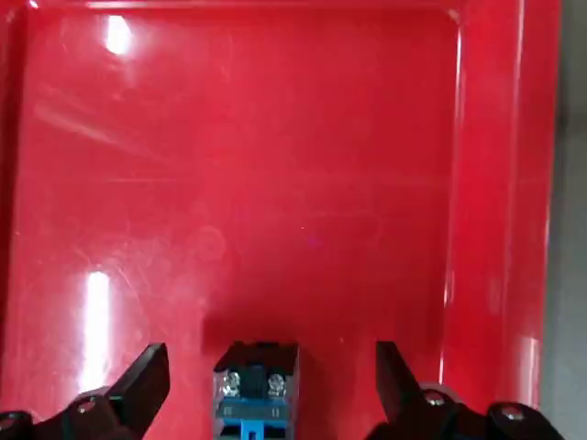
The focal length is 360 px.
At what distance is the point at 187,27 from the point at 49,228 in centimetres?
11.8

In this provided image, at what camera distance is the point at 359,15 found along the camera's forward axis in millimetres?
159

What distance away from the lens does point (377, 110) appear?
0.523ft

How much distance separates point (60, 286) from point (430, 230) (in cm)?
17.5

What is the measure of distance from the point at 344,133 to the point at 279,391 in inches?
4.36

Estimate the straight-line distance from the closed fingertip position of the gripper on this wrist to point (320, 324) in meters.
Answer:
0.02

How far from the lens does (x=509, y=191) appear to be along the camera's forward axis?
0.13 meters

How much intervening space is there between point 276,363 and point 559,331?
12.4 cm

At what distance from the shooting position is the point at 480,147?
0.14m

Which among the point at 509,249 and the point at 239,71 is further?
the point at 239,71

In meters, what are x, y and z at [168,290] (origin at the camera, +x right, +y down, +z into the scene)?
(-0.059, 0.032, 0.165)

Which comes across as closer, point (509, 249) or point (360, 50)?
point (509, 249)

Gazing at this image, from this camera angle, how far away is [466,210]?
147mm

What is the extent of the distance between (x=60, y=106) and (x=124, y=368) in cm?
13.0

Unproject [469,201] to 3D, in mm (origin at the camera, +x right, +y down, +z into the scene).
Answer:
(72, -8, 146)

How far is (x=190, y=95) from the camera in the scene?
0.547ft

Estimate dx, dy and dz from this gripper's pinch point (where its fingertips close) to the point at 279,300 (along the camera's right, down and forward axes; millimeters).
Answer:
(2, -19, 5)

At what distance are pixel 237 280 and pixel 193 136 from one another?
71 mm

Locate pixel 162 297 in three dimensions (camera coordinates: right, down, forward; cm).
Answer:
(-6.2, 3.5, 16.6)

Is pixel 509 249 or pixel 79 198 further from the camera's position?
pixel 79 198

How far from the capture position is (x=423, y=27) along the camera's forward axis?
0.16m

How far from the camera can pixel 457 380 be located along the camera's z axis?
0.15 metres

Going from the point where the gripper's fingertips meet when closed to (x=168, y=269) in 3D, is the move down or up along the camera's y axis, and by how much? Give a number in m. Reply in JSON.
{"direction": "up", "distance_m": 0.032}

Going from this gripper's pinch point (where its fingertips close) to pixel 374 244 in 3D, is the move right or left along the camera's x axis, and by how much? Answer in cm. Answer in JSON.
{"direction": "right", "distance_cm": 4.4}

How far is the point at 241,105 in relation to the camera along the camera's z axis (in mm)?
165
